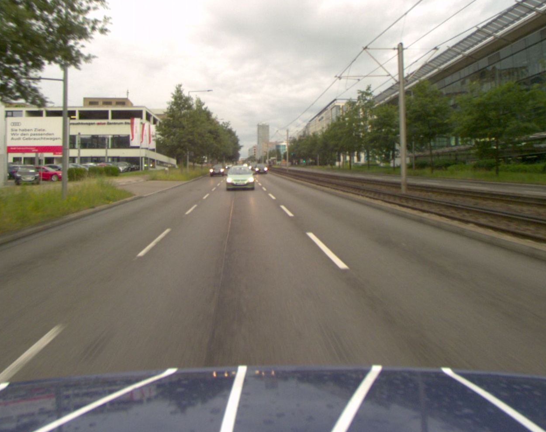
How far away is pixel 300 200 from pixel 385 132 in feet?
141

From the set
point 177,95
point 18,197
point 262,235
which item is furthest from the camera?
point 177,95

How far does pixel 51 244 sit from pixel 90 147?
67701 millimetres

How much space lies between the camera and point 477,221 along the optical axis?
11941mm

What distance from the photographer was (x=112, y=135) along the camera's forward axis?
69.1 metres

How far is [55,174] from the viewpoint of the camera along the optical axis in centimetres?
3800

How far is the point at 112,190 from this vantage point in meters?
18.9

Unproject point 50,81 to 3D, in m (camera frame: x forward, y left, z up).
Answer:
(13.94, 8.51, 5.08)

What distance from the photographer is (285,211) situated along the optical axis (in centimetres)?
1377

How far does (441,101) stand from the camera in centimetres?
4637

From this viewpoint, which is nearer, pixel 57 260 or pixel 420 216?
pixel 57 260

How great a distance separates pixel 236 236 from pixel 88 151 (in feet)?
227

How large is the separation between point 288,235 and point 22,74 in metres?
7.97

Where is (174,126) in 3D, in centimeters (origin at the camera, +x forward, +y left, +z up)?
(4598, 1206, 1072)

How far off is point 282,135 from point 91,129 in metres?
34.8

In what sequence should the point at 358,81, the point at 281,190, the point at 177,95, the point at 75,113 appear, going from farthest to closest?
the point at 75,113, the point at 177,95, the point at 281,190, the point at 358,81

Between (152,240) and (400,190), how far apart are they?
1691 centimetres

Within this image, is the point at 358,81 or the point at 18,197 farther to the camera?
the point at 358,81

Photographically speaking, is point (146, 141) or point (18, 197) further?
point (146, 141)

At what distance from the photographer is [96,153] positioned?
69.0 meters

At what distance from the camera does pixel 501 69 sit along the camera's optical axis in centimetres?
5542

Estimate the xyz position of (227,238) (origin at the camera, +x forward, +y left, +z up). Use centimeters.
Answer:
(913, 109, -47)

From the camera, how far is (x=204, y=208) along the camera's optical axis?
604 inches
